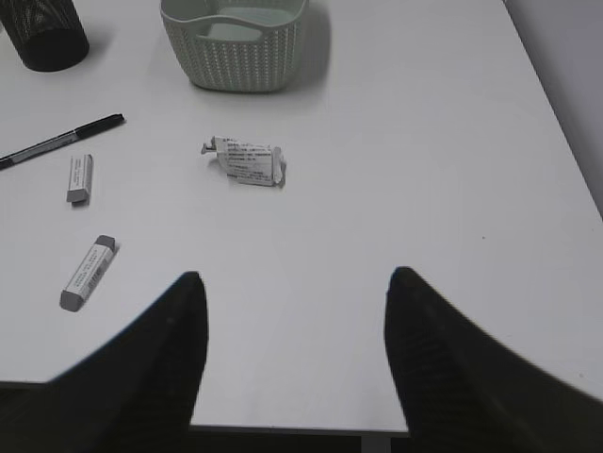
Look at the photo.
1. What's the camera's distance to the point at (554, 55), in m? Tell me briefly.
That's 0.552 metres.
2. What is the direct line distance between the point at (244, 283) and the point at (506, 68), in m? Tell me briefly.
Estimated: 0.413 metres.
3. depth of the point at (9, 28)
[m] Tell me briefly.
I'd estimate 0.513 metres.
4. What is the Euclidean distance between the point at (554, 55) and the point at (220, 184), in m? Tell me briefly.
Roughly 0.422 metres.
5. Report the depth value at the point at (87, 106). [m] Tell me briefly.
Around 0.510 metres.
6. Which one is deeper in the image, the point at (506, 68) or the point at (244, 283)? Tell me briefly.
The point at (506, 68).
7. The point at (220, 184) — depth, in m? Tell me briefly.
About 0.446 metres from the camera.
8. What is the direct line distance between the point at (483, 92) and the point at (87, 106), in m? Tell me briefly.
I'd say 0.445 metres.
